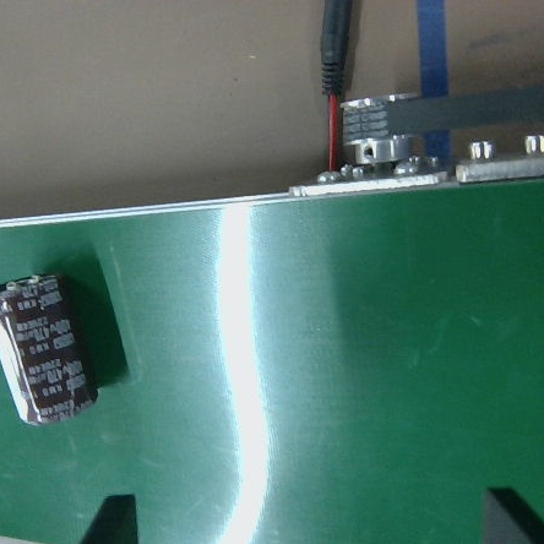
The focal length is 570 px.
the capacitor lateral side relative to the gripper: left
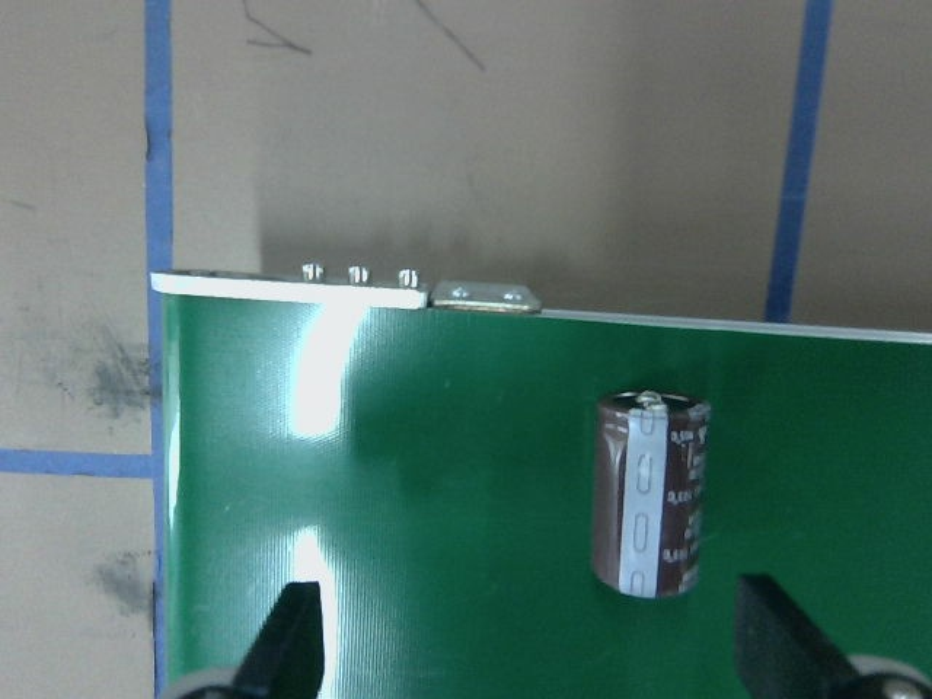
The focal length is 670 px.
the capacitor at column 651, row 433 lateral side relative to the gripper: right
